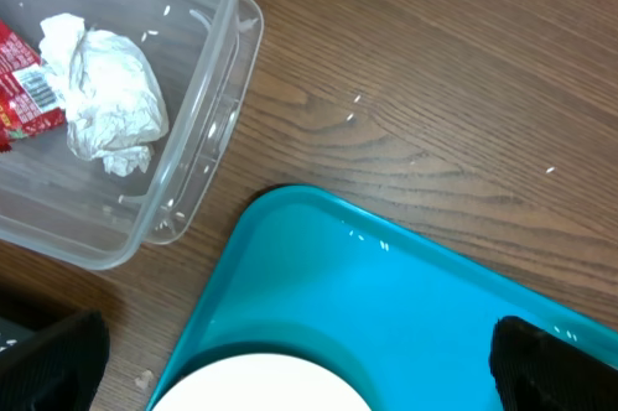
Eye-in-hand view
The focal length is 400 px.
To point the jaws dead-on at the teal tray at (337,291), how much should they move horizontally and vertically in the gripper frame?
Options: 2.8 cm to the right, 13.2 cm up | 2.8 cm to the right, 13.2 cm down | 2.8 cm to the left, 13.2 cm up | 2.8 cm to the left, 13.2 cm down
2.8 cm to the right, 13.2 cm down
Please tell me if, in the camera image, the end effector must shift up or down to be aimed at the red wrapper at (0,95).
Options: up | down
up
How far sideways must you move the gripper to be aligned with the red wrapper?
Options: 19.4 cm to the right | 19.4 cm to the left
19.4 cm to the left
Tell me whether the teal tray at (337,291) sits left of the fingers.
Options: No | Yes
No
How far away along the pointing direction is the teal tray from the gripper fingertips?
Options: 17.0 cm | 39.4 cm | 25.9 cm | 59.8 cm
17.0 cm
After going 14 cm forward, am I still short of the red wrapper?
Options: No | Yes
Yes
